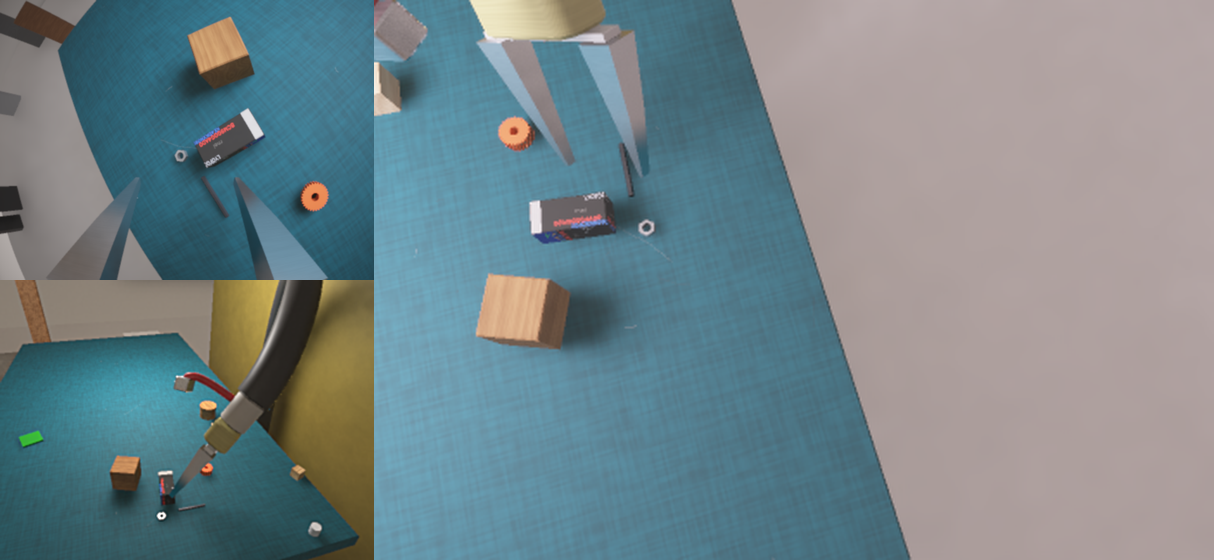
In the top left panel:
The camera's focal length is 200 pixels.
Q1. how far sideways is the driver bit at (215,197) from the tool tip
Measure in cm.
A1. 3.2 centimeters right

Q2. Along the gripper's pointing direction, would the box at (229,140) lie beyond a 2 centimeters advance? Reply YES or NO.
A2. YES

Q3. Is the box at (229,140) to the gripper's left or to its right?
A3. right

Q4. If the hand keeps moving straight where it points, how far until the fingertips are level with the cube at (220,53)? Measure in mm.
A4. approx. 52 millimeters

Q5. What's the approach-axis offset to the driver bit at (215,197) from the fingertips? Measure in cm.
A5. approx. 2.9 centimeters

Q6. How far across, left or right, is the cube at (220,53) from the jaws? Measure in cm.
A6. 3.2 centimeters right

